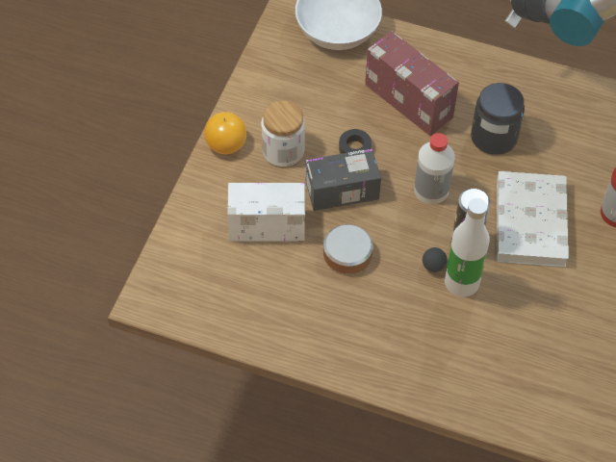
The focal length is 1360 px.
* **camera-to-ball seen at (434, 260) distance:** 7.6 ft.
* **viewer distance to the jar seen at (283, 134):** 7.8 ft.
* **which nearer the spot at pixel (387, 12) or the box seen at (411, 83):** The box seen at (411, 83).
* **the spot at pixel (224, 37) vs the spot at pixel (499, 191) closest:** The spot at pixel (499, 191).
